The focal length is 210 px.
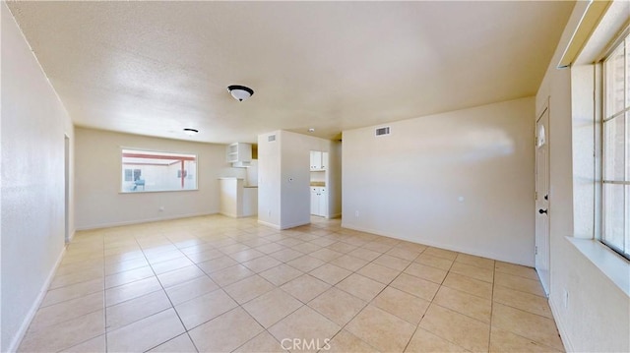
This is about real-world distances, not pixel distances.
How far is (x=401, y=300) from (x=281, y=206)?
3465 millimetres

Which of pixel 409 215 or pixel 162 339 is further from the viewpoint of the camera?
pixel 409 215

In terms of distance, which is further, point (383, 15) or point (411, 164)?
point (411, 164)

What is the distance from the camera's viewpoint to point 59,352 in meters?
1.56

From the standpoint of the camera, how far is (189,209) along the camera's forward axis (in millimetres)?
6750

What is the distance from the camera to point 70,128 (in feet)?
13.6

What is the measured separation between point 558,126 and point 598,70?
1.83 ft

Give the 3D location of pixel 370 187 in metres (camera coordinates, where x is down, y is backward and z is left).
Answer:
(0.24, -4.82, -1.25)

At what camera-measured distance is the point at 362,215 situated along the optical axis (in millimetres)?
4965

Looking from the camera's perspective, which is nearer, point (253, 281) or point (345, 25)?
point (345, 25)

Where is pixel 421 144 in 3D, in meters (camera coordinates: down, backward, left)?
(-0.62, -4.06, -2.02)

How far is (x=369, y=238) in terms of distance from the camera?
173 inches

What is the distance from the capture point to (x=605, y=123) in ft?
4.64

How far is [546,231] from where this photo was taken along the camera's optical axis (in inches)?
95.9

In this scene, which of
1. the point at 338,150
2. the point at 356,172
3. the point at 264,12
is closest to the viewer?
the point at 264,12

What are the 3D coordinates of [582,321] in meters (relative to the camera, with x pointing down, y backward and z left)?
(0.91, -1.35, -1.68)

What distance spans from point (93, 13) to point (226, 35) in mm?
860

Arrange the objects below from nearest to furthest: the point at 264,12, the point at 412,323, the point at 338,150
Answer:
1. the point at 264,12
2. the point at 412,323
3. the point at 338,150

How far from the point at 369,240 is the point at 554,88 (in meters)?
3.29

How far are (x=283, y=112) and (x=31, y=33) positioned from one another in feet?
8.76

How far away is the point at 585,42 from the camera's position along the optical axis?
1.29m

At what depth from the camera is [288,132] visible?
5.30m

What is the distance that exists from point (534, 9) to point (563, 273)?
6.48 feet
